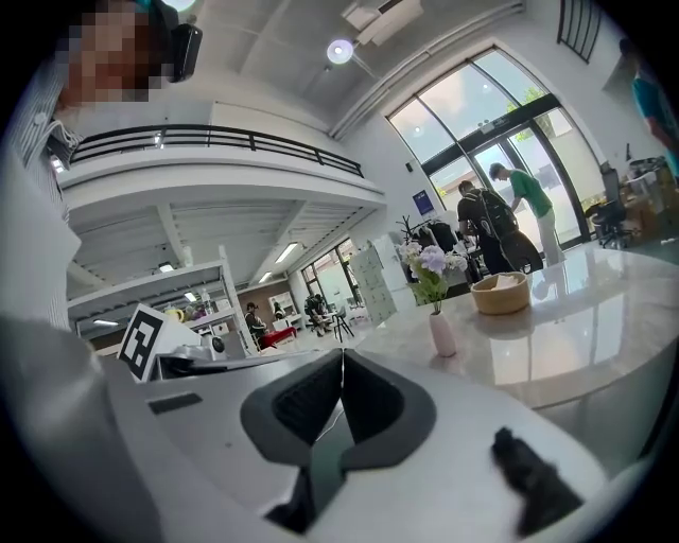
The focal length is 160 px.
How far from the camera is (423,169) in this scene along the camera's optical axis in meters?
2.857

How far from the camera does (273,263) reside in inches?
172.73

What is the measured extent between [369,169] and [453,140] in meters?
1.955

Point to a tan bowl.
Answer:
[501,293]

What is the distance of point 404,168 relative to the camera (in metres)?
2.930

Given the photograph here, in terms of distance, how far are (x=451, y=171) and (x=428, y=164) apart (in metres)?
0.504

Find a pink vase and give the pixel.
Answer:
(440, 331)

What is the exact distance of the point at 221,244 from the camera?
2.675m

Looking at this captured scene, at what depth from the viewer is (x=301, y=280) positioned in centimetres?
521.5

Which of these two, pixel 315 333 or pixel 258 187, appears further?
pixel 315 333

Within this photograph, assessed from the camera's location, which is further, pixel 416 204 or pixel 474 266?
pixel 416 204

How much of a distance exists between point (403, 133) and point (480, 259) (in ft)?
10.716

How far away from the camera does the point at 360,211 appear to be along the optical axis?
12.500ft

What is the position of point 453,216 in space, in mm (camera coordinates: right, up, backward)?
(1965, 986, -2445)

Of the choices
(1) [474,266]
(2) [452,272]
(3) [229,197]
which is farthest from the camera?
(2) [452,272]

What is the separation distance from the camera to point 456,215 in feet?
7.872

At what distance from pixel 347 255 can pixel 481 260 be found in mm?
3372

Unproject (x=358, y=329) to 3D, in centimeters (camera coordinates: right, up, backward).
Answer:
(37.4, -147.0, -394.5)

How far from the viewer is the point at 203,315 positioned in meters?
0.975
